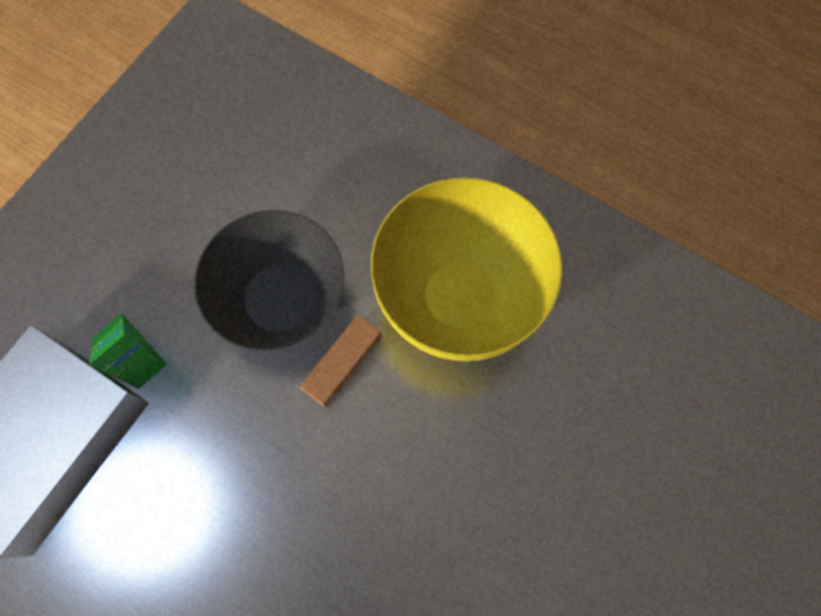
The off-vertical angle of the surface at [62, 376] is 90°.
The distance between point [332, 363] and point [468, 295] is 23.0 cm.
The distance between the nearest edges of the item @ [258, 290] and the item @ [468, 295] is 4.3 cm.
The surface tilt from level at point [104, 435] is 90°.
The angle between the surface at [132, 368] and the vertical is 0°.
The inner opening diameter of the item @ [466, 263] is 25.0 cm.
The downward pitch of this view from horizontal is 72°.
